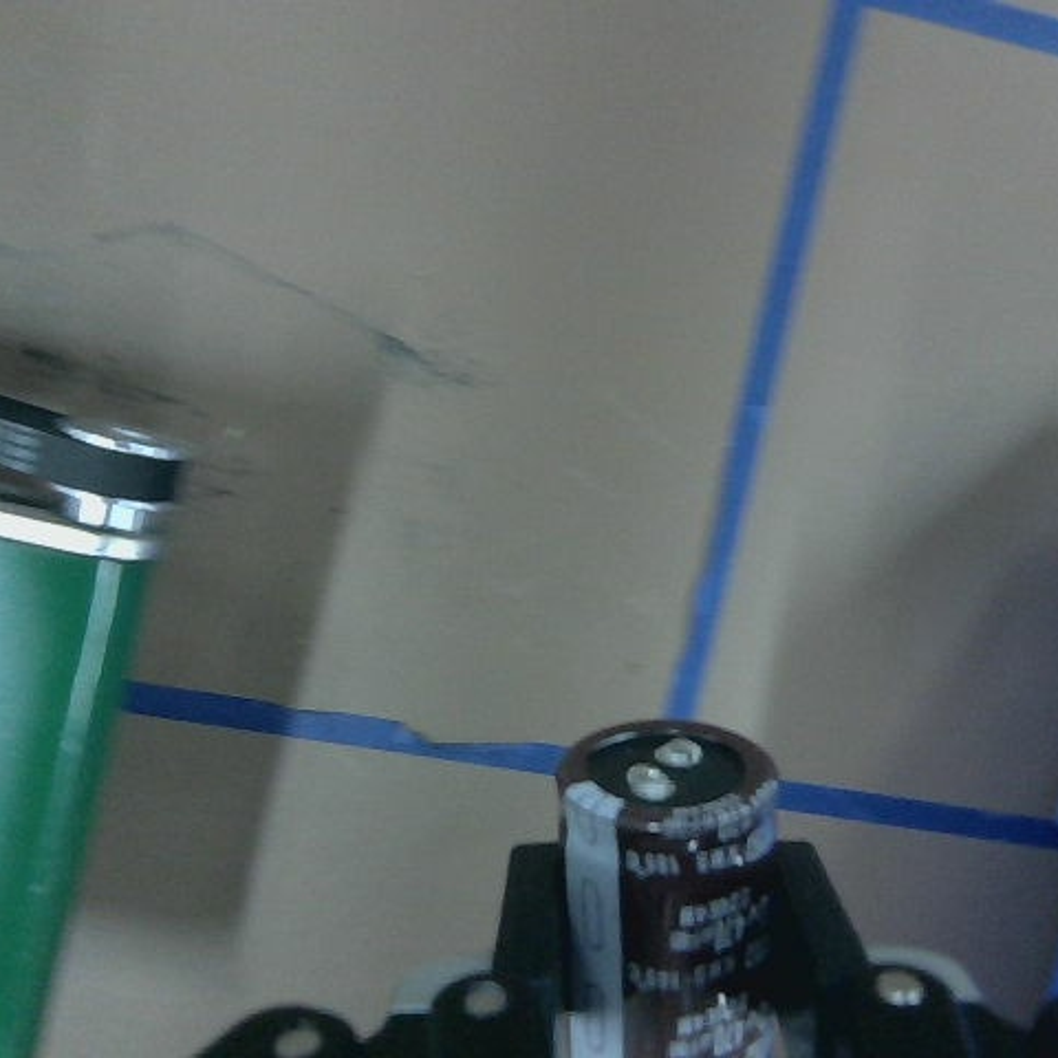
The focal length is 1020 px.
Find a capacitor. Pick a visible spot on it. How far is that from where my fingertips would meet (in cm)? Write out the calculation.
Where the fingertips would meet: at (662, 905), depth ≈ 16.0 cm
Capacitor: at (664, 799), depth ≈ 13.0 cm
Ahead = object depth - fingertip depth = 13.0 - 16.0 = -3.0 cm
Right of the fingertips ≈ -0.2 cm
Down from the fingertips ≈ -2.5 cm
Straight-line distance = √(ahead² + right² + down²) = √((-3.0)² + (-0.2)² + (-2.5)²) = 3.9 cm
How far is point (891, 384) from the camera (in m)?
0.298
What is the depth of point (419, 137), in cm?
27.3
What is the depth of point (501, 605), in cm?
29.7
